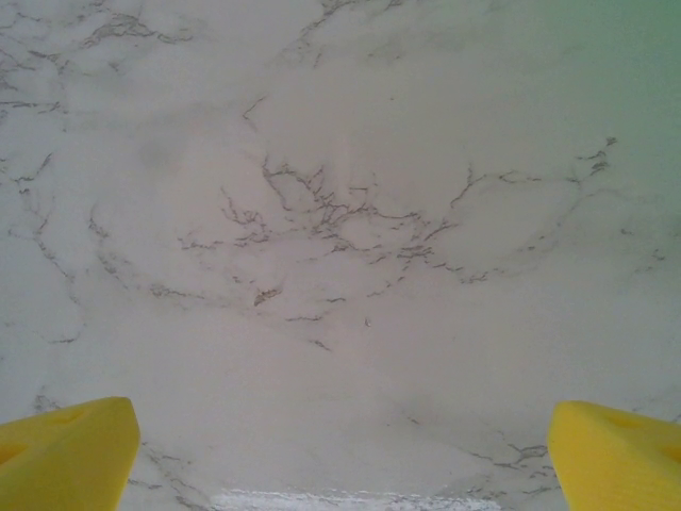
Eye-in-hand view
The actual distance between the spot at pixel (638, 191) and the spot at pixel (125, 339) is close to 24.1cm.
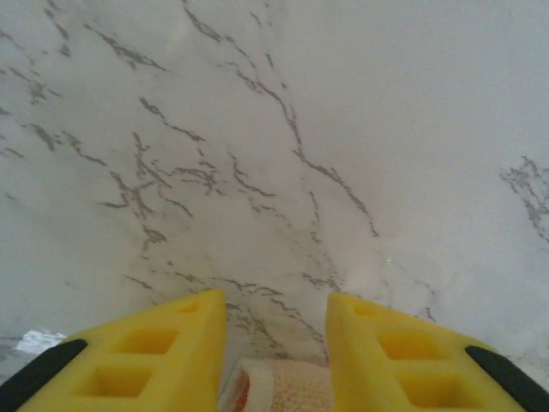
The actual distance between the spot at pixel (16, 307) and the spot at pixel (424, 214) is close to 11.2cm.
